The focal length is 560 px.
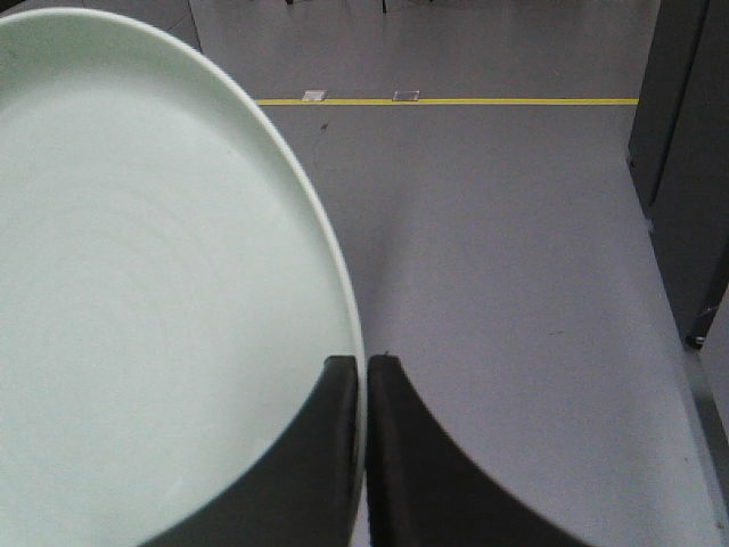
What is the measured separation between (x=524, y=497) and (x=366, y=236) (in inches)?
36.74

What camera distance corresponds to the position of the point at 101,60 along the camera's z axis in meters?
0.155

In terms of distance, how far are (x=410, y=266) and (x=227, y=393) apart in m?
1.537

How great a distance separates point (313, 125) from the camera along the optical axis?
2.465 metres

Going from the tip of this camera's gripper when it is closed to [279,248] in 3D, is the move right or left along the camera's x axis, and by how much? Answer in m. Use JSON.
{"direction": "left", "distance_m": 0.022}

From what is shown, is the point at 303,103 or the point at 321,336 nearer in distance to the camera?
the point at 321,336

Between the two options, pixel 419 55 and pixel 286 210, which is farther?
pixel 419 55

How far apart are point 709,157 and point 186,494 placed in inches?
54.31

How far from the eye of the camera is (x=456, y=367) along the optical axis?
1.371m

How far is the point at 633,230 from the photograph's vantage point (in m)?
1.699

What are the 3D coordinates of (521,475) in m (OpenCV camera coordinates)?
(0.324, 0.448, 1.146)

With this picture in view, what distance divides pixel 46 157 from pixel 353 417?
13.0 cm

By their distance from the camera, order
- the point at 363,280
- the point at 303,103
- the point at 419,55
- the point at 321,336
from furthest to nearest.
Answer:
the point at 419,55
the point at 303,103
the point at 363,280
the point at 321,336

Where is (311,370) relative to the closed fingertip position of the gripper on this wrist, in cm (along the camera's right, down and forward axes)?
(-1.3, 0.1, 2.9)

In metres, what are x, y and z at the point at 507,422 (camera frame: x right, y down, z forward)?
(0.322, 0.368, 1.242)

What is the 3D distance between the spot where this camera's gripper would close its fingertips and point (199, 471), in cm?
6.0

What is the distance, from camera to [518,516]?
65 mm

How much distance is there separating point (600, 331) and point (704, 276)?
0.900 feet

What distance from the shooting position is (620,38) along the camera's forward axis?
287.1 centimetres

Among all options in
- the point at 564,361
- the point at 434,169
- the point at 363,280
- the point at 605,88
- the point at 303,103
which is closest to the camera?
the point at 564,361

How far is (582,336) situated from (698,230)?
0.357m

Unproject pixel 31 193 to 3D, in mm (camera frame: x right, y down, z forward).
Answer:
(-98, -18, 169)

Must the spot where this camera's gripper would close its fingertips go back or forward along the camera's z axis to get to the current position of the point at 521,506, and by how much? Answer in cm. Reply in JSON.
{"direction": "back", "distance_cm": 5.4}

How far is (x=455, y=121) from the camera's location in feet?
7.768

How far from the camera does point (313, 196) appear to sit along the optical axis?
0.452ft

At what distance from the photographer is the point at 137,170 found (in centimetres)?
16.2

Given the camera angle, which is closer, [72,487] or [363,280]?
[72,487]
